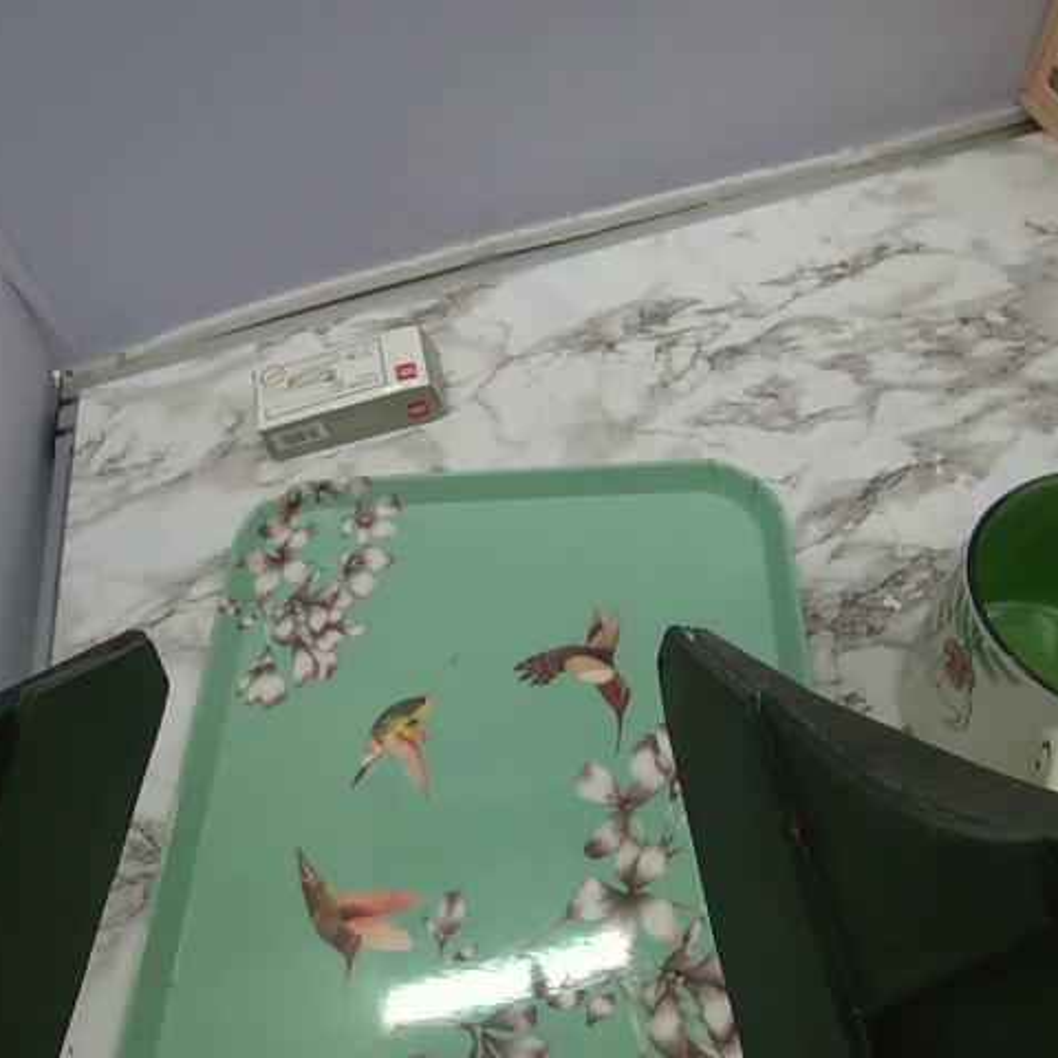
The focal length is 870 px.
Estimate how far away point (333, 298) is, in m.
0.630
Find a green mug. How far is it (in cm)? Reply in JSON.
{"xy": [1023, 682], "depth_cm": 28.9}
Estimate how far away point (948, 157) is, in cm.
57.7
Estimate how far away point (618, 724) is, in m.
0.418
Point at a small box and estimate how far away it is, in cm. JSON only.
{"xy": [347, 395], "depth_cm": 52.6}
